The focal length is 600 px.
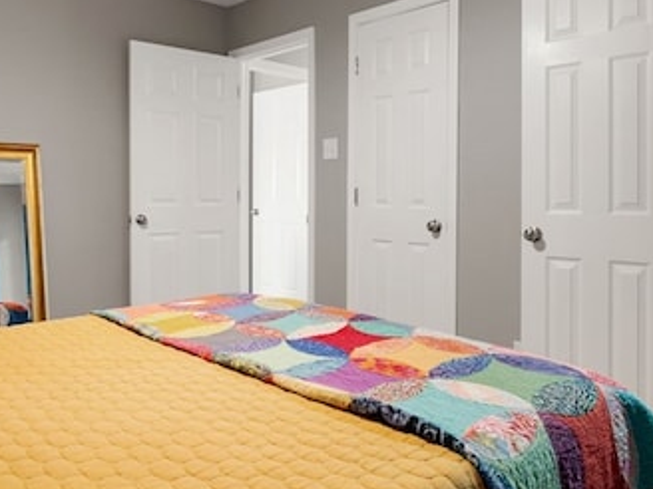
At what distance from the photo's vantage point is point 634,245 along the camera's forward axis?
237 centimetres

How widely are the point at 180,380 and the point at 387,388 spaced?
1.55 feet

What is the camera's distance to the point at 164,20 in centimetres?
402

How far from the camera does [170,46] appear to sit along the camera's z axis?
4023 millimetres

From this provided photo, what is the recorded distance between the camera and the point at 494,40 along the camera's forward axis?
9.10 feet

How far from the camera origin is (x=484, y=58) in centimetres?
282

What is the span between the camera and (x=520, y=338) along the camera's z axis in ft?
9.03

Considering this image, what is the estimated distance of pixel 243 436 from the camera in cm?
109

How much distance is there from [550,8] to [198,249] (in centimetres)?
264

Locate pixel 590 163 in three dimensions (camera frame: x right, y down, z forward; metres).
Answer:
(1.11, -0.34, 2.48)

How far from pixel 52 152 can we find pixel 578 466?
334cm

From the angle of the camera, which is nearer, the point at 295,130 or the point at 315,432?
the point at 315,432

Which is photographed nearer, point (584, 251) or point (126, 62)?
point (584, 251)

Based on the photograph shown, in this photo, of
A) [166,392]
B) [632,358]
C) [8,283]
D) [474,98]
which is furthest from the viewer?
[8,283]

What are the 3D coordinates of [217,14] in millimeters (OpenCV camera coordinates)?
(-791, -1691, 4334)

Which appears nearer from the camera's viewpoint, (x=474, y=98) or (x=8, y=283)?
(x=474, y=98)

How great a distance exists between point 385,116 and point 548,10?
1034mm

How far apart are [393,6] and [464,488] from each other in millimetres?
2798

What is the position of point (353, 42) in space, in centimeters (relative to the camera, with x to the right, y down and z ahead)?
(16, -118, 343)

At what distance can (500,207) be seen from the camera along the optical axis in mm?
2803

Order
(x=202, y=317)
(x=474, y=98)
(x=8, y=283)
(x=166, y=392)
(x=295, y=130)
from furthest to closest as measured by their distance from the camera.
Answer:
(x=295, y=130) → (x=8, y=283) → (x=474, y=98) → (x=202, y=317) → (x=166, y=392)

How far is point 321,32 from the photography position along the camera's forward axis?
11.9ft

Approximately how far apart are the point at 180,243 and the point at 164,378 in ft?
8.90
